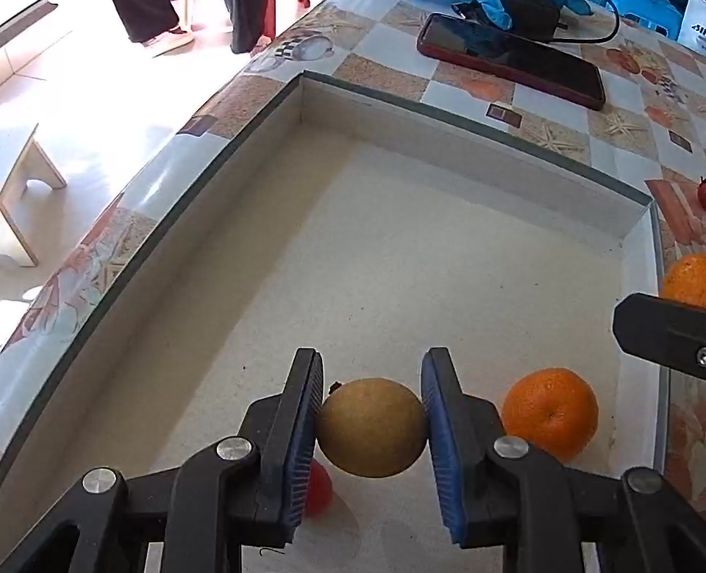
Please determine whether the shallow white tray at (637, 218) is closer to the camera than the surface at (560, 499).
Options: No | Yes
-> No
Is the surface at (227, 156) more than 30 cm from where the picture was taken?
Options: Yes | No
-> No
